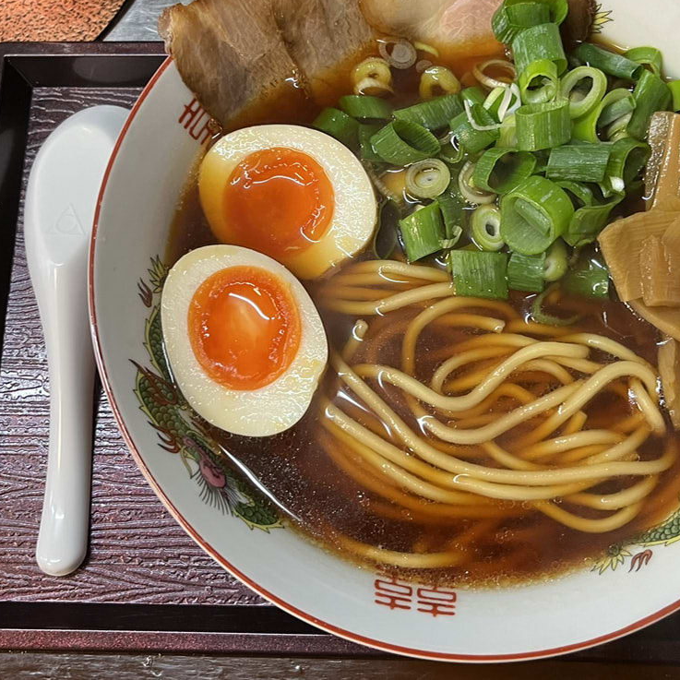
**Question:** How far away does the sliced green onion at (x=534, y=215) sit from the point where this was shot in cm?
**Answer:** 24.5

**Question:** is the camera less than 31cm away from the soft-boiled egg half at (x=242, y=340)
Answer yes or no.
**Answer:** yes

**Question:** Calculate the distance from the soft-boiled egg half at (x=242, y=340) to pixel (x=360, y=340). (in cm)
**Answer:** 3.7

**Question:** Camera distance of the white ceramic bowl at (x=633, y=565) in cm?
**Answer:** 22.4

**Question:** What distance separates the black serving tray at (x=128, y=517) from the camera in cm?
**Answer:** 24.6

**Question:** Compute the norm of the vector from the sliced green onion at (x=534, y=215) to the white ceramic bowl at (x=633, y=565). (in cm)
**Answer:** 10.0

